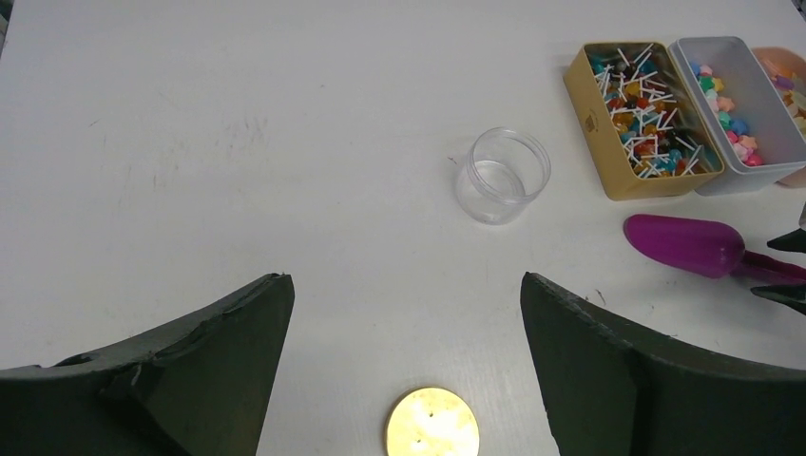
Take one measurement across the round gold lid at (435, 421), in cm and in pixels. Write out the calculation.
Physical size ≈ 7.8 cm
Endpoints: (388, 421), (476, 421)
Size in pixels = 476 - 388 = 88 px
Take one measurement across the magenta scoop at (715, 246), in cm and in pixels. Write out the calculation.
Physical size ≈ 5.8 cm
Endpoints: (712, 278), (718, 222)
Size in pixels = √((718 - 712)² + (278 - 222)²) = 56 px
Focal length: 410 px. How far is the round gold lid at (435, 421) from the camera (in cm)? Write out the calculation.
Depth = focal length · physical size / size in pixels = 410 · 7.8 / 88 = 36.3 cm
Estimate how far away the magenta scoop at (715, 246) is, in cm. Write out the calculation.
Depth = focal length · physical size / size in pixels = 410 · 5.8 / 56 = 42.5 cm
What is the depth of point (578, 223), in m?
0.456
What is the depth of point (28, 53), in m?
0.472
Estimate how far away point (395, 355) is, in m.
0.383
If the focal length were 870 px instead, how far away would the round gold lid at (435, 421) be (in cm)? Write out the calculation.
Depth = focal length · physical size / size in pixels = 870 · 7.8 / 88 = 77.1 cm
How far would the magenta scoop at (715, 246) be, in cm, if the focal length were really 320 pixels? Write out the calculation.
Depth = focal length · physical size / size in pixels = 320 · 5.8 / 56 = 33.1 cm
